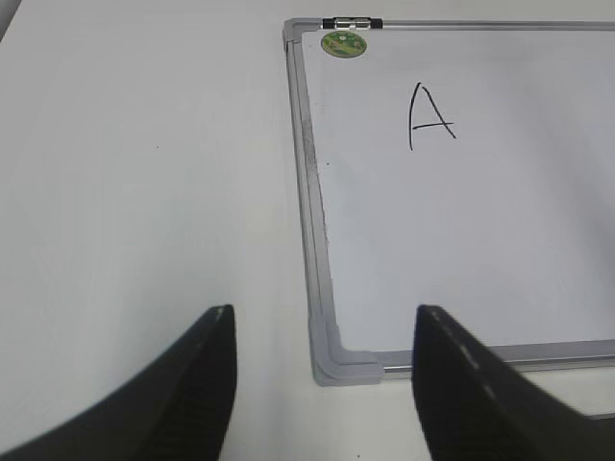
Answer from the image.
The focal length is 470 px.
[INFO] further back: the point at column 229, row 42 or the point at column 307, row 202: the point at column 229, row 42
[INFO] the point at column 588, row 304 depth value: 15.5 in
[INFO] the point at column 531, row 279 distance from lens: 16.0 in
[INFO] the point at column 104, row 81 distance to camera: 20.8 in
